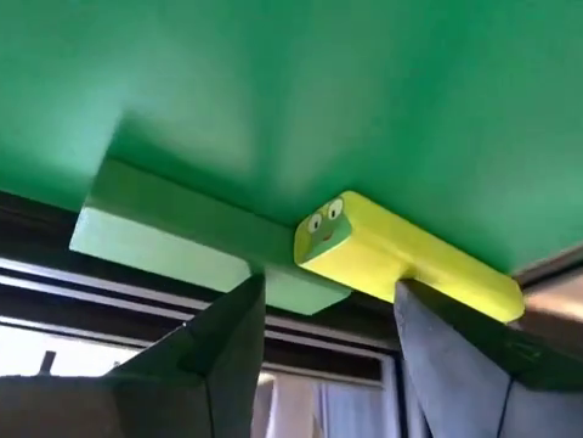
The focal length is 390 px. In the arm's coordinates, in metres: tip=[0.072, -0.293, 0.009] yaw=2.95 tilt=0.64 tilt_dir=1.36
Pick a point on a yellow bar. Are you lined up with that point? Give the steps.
Yellow bar: pixel (405, 257)
Going straight down, the gripper lands at: (332, 282)
Offset right in the picture ≈ 0.018 m
Offset up in the picture ≈ 0.013 m
Picture right, in the arm's axes = (cos(yaw), sin(yaw)) = (cos(2.95), sin(2.95)) = (-0.982, 0.190)
Picture up, in the arm's axes = (-sin(yaw), cos(yaw)) = (-0.190, -0.982)
Move = offset right × picture right + offset up × picture up = 0.018 × (-0.982, 0.190) + 0.013 × (-0.190, -0.982) = (-0.020, -0.009) m
Goal = tip + move = (0.072, -0.293) + (-0.020, -0.009) = (0.052, -0.302) m
Distance to move = √((-0.020)² + (-0.009)²) = 0.022 m
Lined up (within 0.02 m)? 0.022 ≥ 0.02, so no
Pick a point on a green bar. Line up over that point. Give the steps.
Green bar: pixel (197, 241)
Going straight down, the gripper lands at: (332, 282)
Offset right in the picture ≈ -0.034 m
Offset up in the picture ≈ 0.019 m
Picture right, in the arm's axes = (cos(yaw), sin(yaw)) = (cos(2.95), sin(2.95)) = (-0.982, 0.190)
Picture up, in the arm's axes = (-sin(yaw), cos(yaw)) = (-0.190, -0.982)
Move = offset right × picture right + offset up × picture up = -0.034 × (-0.982, 0.190) + 0.019 × (-0.190, -0.982) = (0.030, -0.025) m
Goal = tip + move = (0.072, -0.293) + (0.030, -0.025) = (0.102, -0.318) m
Distance to move = √(0.030² + (-0.025)²) = 0.039 m
Already lined up (within 0.02 m)? 0.039 ≥ 0.02, so no
